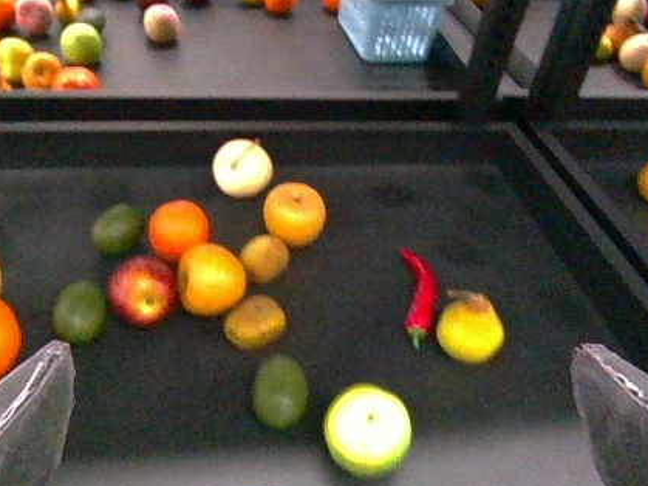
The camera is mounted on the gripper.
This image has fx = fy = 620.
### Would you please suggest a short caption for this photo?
Colourful produce on a dark surface

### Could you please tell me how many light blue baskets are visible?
Just one

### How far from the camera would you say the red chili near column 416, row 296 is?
32.1 inches

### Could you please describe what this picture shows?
Assorted fruits and a vegetable are scattered on a dark surface, with gripper fingers at the left and right edges and more produce and a light blue basket in the background.

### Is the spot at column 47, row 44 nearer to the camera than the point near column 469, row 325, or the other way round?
the point near column 469, row 325

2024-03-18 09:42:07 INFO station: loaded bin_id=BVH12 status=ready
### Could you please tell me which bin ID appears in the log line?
The bin ID in the log line is BVH12.

